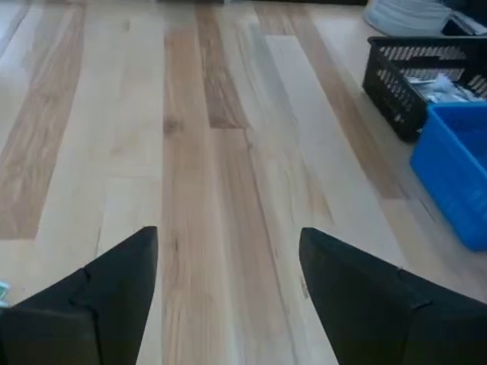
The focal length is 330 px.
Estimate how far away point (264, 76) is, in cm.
37.6
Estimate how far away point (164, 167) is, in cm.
27.7
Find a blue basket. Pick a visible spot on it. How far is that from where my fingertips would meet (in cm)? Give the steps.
Where the fingertips would meet: pixel (230, 239), depth: about 10.9 cm
Blue basket: pixel (467, 156), depth: about 23.0 cm
Ahead = object depth - fingertip depth = 23.0 - 10.9 = 12.1 cm
Right of the fingertips: about 17.9 cm
Down from the fingertips: about -3.7 cm
Straight-line distance = sqrt(ahead^2 + right^2 + down^2) = sqrt(12.1^2 + 17.9^2 + (-3.7)^2) = 21.9 cm
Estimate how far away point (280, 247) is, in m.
0.24
